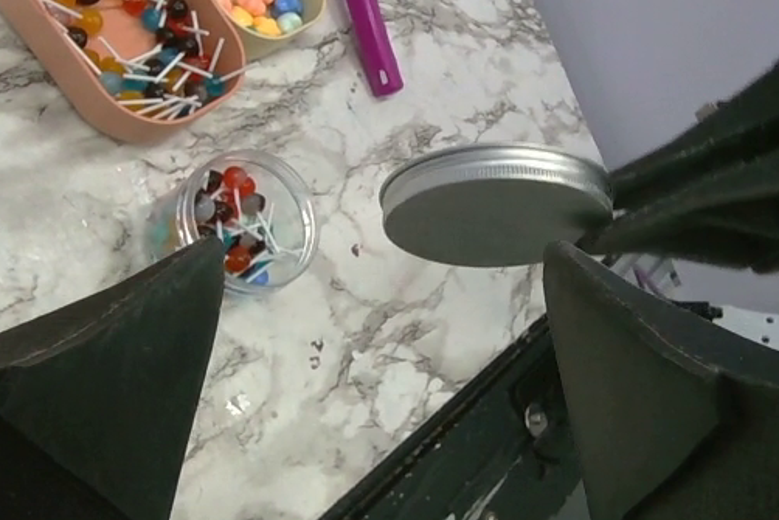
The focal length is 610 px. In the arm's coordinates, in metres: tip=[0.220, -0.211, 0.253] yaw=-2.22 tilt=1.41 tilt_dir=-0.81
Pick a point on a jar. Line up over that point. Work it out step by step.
Jar: at (272, 239)
Where the gripper would land: (76, 374)
Offset right in the image ≈ 0.079 m
Offset up in the image ≈ 0.081 m
Image right, in the arm's axes = (cos(yaw), sin(yaw)) = (cos(-2.22), sin(-2.22)) = (-0.605, -0.797)
Image up, in the arm's axes = (-sin(yaw), cos(yaw)) = (0.797, -0.605)
Move = offset right · image right + offset up · image up = 0.079 · (-0.605, -0.797) + 0.081 · (0.797, -0.605) = (0.017, -0.112) m
New position = tip + move = (0.220, -0.211) + (0.017, -0.112) = (0.237, -0.323) m
Length of the move = √(0.017² + (-0.112)²) = 0.113 m
Lined up already (within 0.02 m)? 0.113 ≥ 0.02, so no
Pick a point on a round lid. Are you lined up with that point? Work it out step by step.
Round lid: at (472, 205)
Where the gripper would land: (76, 374)
Offset right in the image ≈ 0.051 m
Offset up in the image ≈ 0.034 m
Image right, in the arm's axes = (cos(yaw), sin(yaw)) = (cos(-2.22), sin(-2.22)) = (-0.605, -0.797)
Image up, in the arm's axes = (-sin(yaw), cos(yaw)) = (0.797, -0.605)
Move = offset right · image right + offset up · image up = 0.051 · (-0.605, -0.797) + 0.034 · (0.797, -0.605) = (-0.004, -0.061) m
New position = tip + move = (0.220, -0.211) + (-0.004, -0.061) = (0.216, -0.272) m
Length of the move = √((-0.004)² + (-0.061)²) = 0.061 m
Lined up (within 0.02 m)? 0.061 ≥ 0.02, so no
